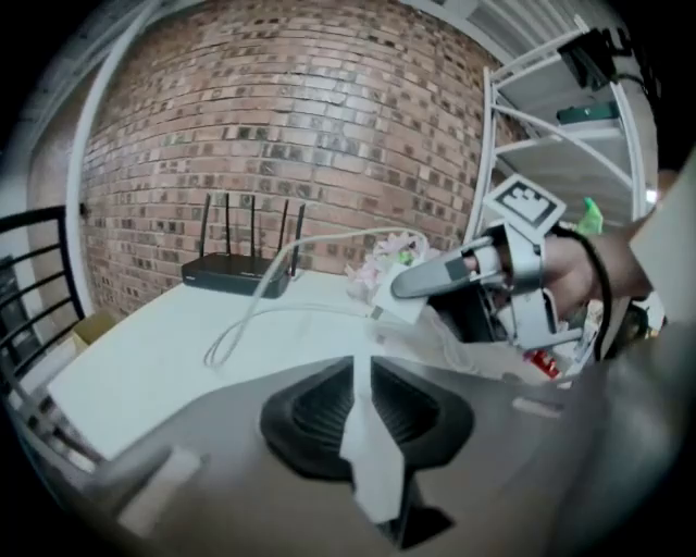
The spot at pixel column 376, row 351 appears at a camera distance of 26 cm.
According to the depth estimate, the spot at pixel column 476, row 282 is 13 cm from the camera.
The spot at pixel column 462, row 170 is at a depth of 53 cm.
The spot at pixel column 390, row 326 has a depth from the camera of 34 cm.
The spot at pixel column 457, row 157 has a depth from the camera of 51 cm.
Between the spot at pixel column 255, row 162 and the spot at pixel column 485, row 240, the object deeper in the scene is the spot at pixel column 255, row 162.
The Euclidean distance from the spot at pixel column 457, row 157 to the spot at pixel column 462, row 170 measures 6 cm.
